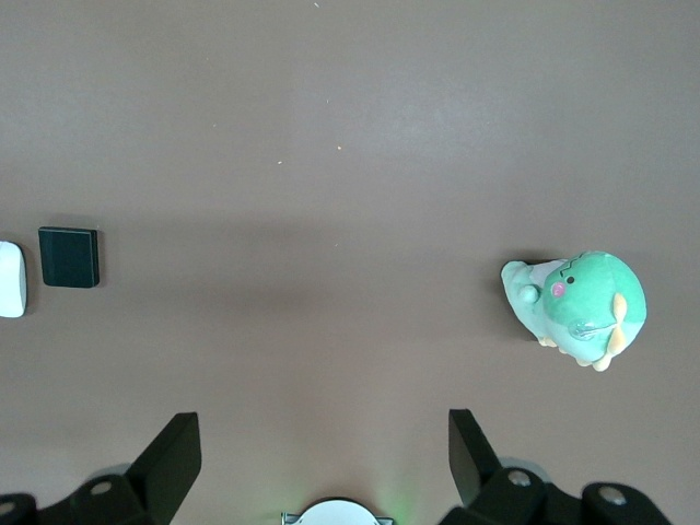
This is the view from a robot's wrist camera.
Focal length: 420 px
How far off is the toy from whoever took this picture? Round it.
45cm
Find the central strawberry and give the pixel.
I don't see the central strawberry anywhere in the frame.
